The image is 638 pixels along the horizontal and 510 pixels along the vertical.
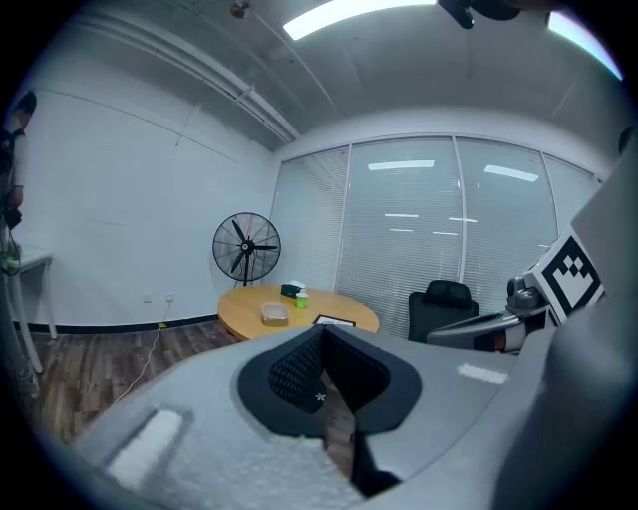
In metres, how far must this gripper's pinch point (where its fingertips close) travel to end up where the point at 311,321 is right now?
0.67

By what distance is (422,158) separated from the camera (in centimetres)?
109.3

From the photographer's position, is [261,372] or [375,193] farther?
[375,193]

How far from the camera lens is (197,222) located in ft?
4.54

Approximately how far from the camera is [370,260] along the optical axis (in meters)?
1.30

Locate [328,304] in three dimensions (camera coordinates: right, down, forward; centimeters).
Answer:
(5.4, 35.8, 100.9)

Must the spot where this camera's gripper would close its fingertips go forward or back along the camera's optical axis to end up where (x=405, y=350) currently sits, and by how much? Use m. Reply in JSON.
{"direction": "back", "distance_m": 0.047}

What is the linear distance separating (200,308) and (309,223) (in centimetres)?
168.4

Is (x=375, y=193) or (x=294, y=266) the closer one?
(x=375, y=193)

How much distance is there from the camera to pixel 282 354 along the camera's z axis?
6.6 centimetres

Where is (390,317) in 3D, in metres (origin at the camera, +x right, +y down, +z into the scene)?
(0.586, 0.545, 1.145)

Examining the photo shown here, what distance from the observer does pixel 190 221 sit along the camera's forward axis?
131.4cm

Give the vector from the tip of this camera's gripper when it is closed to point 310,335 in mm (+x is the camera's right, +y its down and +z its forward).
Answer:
(-15, 2, -17)

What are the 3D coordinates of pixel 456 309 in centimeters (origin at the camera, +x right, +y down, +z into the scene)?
(89.5, 37.6, 76.1)

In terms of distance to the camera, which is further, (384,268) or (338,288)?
(338,288)

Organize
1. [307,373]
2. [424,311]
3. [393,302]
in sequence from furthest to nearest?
[393,302] > [424,311] > [307,373]

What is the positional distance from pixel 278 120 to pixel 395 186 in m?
1.66

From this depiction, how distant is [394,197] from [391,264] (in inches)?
23.39

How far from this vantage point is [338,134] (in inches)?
61.14

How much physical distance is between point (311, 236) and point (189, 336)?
176.4 centimetres

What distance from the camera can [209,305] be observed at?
62.59 inches

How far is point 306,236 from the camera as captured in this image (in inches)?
65.46

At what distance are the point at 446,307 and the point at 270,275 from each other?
1.84 meters

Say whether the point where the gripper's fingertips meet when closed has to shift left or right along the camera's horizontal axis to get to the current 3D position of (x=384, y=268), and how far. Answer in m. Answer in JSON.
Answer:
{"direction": "right", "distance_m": 0.536}

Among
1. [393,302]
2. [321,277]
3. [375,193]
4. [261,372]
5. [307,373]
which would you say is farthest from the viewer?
[321,277]

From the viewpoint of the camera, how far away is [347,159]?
1.48 metres

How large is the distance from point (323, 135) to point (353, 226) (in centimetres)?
131.7
